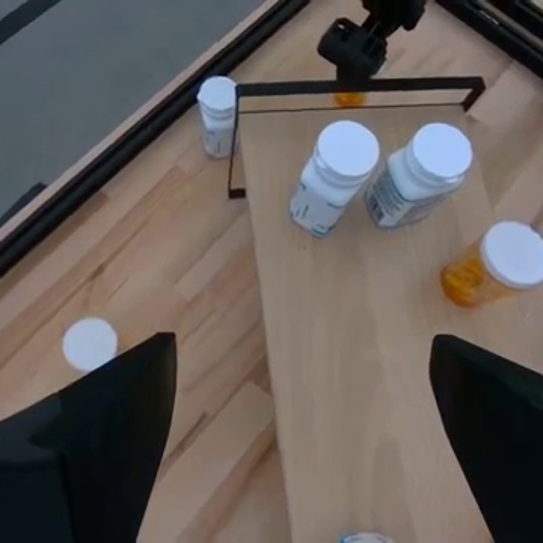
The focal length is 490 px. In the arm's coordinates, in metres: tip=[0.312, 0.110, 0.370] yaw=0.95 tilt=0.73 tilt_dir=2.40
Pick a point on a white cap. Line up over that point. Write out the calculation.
White cap: pixel (515, 251)
Spot straight below the gripper: (237, 441)
Error right in the picture ≈ 0.163 m
Error up in the picture ≈ 0.104 m
Picture right, in the arm's axes = (cos(yaw), sin(yaw)) = (cos(0.95), sin(0.95)) = (0.582, 0.813)
Picture up, in the arm's axes = (-sin(yaw), cos(yaw)) = (-0.813, 0.582)
Move = error right × picture right + error up × picture up = 0.163 × (0.582, 0.813) + 0.104 × (-0.813, 0.582) = (0.010, 0.193) m
New position = tip + move = (0.312, 0.110) + (0.010, 0.193) = (0.322, 0.303) m
Length of the move = √(0.010² + 0.193²) = 0.193 m
Already lined up (within 0.02 m)? 0.193 ≥ 0.02, so no
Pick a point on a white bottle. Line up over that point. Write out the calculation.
White bottle: pixel (341, 166)
Spot straight below the gripper: (237, 441)
Error right in the picture ≈ 0.050 m
Error up in the picture ≈ 0.147 m
Picture right, in the arm's axes = (cos(yaw), sin(yaw)) = (cos(0.95), sin(0.95)) = (0.582, 0.813)
Picture up, in the arm's axes = (-sin(yaw), cos(yaw)) = (-0.813, 0.582)
Move = error right × picture right + error up × picture up = 0.050 × (0.582, 0.813) + 0.147 × (-0.813, 0.582) = (-0.090, 0.126) m
New position = tip + move = (0.312, 0.110) + (-0.090, 0.126) = (0.222, 0.236) m
Length of the move = √((-0.090)² + 0.126²) = 0.155 m
Already lined up (within 0.02 m)? 0.155 ≥ 0.02, so no
